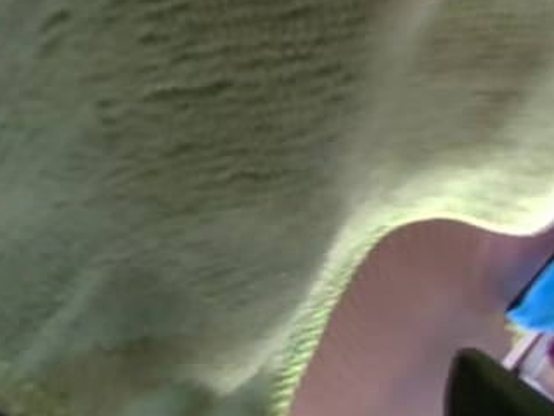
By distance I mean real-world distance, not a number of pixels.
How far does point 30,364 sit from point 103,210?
0.022m

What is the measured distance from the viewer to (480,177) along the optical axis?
0.109m

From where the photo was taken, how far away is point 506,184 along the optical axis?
0.113 meters

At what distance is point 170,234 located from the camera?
6.9 cm

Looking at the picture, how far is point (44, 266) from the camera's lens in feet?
0.210

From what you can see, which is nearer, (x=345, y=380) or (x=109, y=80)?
(x=109, y=80)

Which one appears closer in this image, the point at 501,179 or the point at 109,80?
the point at 109,80

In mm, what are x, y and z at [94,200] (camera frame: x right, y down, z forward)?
(-21, -1, 62)

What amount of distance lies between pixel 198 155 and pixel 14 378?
3.6 centimetres

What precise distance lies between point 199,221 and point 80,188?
0.050ft

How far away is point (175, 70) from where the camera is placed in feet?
0.189

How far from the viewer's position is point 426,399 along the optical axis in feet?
1.655

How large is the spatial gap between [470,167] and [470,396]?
45 mm

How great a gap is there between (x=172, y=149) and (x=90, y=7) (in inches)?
0.69

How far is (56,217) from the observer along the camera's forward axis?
6.1 cm

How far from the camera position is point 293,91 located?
0.211 feet

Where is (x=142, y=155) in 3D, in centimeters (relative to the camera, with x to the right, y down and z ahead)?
(-1.5, -0.6, 6.1)

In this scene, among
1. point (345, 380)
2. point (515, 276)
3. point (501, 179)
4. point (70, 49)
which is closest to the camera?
point (70, 49)

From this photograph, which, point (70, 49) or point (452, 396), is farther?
point (452, 396)

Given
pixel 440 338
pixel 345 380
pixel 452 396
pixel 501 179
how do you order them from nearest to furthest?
pixel 452 396, pixel 501 179, pixel 345 380, pixel 440 338

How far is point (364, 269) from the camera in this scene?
6.96 inches

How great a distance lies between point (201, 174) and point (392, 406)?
1.193 ft

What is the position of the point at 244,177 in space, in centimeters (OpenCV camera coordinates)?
(-0.4, -0.4, 6.9)
